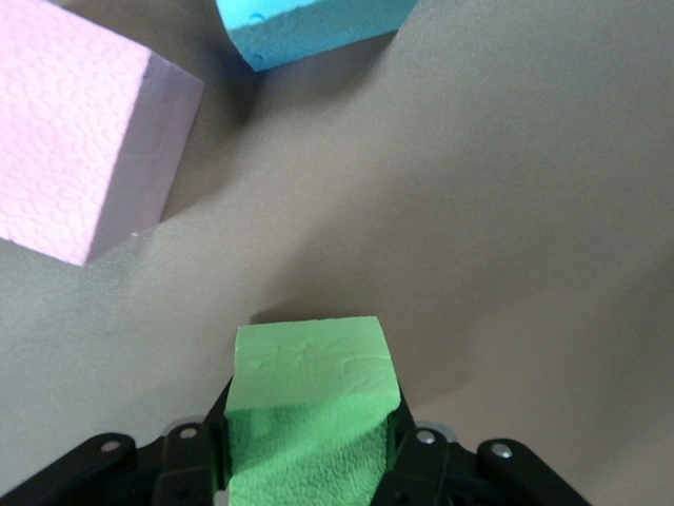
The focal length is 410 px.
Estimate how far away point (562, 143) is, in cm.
17.3
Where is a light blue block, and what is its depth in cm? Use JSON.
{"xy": [275, 32], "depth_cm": 11.3}
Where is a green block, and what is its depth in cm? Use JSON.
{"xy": [314, 392], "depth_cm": 13.2}
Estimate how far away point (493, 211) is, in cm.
17.8
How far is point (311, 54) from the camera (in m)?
0.155
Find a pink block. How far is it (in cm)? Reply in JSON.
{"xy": [97, 111], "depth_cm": 9.9}
